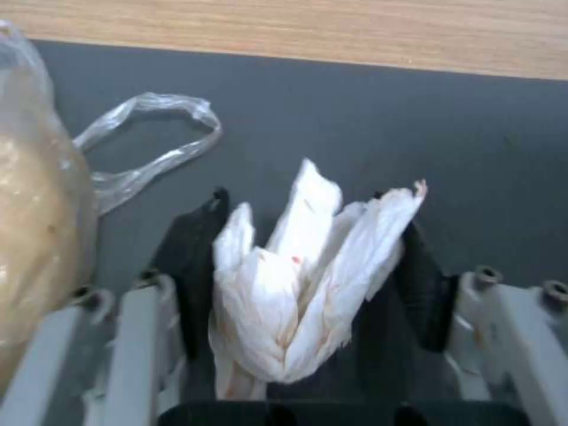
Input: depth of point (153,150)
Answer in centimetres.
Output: 13.1 centimetres
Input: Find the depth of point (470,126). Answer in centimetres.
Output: 16.3 centimetres
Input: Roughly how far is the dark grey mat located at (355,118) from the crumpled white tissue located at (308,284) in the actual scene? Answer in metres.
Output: 0.085 metres
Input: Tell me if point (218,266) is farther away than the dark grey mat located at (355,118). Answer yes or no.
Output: No
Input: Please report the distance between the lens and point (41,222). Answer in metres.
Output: 0.091 metres
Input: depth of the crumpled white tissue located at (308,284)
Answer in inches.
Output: 3.9 inches
